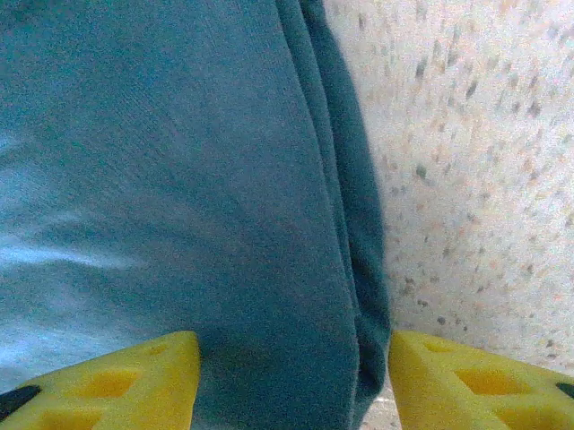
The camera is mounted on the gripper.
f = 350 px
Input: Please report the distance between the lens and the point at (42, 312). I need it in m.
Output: 0.149
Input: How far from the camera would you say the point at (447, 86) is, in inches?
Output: 4.2
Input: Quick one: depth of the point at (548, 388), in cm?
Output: 6.1
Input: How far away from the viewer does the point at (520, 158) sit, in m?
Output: 0.101
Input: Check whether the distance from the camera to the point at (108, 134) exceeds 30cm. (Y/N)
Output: N
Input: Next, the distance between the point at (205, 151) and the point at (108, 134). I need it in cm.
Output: 4.4
